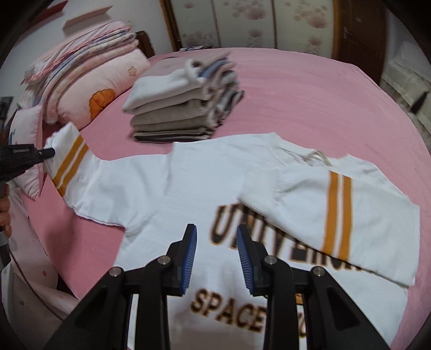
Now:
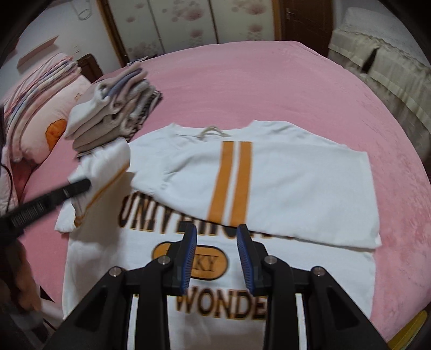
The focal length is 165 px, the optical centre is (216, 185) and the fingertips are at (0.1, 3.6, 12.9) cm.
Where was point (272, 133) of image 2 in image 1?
[363, 173]
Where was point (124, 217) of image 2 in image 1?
[220, 232]
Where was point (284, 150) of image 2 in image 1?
[372, 193]
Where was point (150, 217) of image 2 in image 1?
[258, 238]
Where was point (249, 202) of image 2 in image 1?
[351, 238]
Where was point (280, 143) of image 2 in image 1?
[369, 185]
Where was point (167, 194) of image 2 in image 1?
[282, 217]
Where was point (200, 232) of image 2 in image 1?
[313, 261]
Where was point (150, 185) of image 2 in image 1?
[262, 201]
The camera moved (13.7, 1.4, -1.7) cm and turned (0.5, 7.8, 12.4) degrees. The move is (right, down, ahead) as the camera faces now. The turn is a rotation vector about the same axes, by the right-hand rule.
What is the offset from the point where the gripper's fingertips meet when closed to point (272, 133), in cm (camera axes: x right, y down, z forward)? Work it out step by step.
Same point in image 1: (363, 173)
Lens distortion: too large to triangulate
Depth ≈ 27.2 cm
Right of the camera ≈ 9.9 cm
Down from the camera ≈ -9.1 cm
From the fingertips = (right, down, depth) − fingertips = (9.9, -9.1, 27.2) − (0.1, 3.6, 12.9) = (9.8, -12.7, 14.3) cm
Between the fingers? no
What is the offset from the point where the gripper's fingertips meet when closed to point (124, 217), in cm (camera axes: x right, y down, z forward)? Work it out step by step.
Same point in image 1: (220, 232)
Lens distortion: too large to triangulate
Depth ≈ 23.1 cm
Right of the camera ≈ -14.7 cm
Down from the camera ≈ 5.1 cm
From the fingertips = (right, down, depth) − fingertips = (-14.7, 5.1, 23.1) − (0.1, 3.6, 12.9) = (-14.8, 1.5, 10.2) cm
Between the fingers? no
